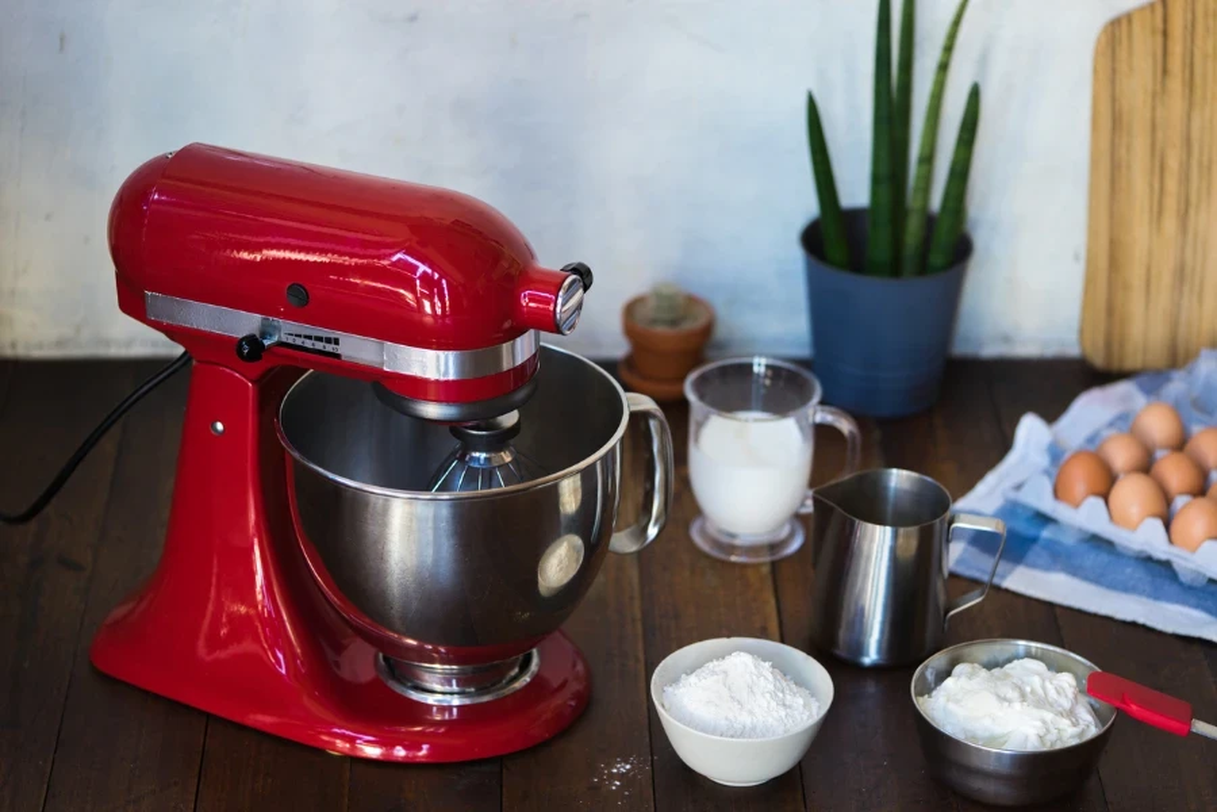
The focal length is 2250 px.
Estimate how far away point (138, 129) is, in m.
1.792
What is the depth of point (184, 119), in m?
1.791
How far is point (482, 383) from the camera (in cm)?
126.2
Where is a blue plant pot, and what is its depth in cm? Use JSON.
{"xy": [880, 328], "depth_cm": 177.4}
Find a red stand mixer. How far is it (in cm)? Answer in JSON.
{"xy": [367, 459], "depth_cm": 144.5}
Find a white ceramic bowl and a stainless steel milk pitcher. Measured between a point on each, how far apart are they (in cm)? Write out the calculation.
White ceramic bowl: at (741, 750), depth ≈ 133.1 cm
Stainless steel milk pitcher: at (886, 566), depth ≈ 143.3 cm
Difference across the image ≈ 14.1 cm
Depth difference = 143.3 − 133.1 = 10.2 cm
Total distance = √(difference across the image² + depth difference²) = √(14.1² + 10.2²) = 17.4 cm
